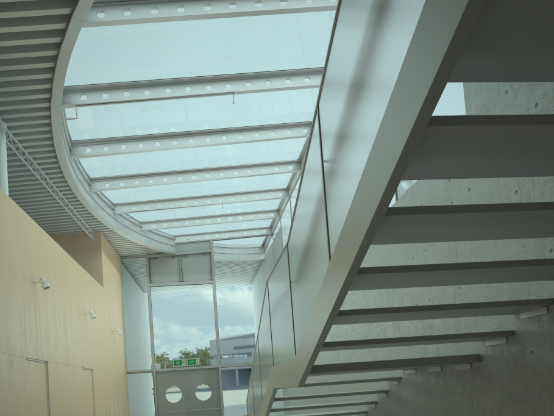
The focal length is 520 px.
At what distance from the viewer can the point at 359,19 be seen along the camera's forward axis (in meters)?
2.60

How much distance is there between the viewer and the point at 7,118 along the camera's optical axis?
24.9 feet

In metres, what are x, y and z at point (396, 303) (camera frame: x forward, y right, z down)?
(6.18, 1.44, 1.12)

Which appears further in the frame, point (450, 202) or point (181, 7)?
point (181, 7)

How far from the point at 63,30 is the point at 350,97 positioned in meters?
4.64

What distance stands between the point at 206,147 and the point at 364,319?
7708mm

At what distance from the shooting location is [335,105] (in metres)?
3.00

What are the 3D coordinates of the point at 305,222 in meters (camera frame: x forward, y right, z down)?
(3.80, 0.20, 0.11)

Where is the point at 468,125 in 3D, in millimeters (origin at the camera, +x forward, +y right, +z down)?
(2022, 684, -274)

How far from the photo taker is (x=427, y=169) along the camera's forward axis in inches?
93.3

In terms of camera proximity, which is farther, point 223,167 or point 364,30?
point 223,167

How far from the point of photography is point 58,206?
1113 cm

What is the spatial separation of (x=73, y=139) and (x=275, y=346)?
593 centimetres

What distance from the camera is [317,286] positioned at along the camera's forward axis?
342 cm

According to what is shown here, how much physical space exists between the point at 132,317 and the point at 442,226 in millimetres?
14097

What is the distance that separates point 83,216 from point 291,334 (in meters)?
8.83

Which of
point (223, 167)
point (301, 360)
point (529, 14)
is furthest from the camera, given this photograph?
point (223, 167)

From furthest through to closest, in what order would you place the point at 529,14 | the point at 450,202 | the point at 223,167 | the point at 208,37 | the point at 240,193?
the point at 240,193 > the point at 223,167 > the point at 208,37 > the point at 450,202 > the point at 529,14

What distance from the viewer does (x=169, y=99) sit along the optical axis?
27.3 ft

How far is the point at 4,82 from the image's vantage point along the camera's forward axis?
22.8ft

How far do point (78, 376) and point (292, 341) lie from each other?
635cm

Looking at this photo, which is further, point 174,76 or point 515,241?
point 174,76

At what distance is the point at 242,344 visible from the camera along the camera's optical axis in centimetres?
1552
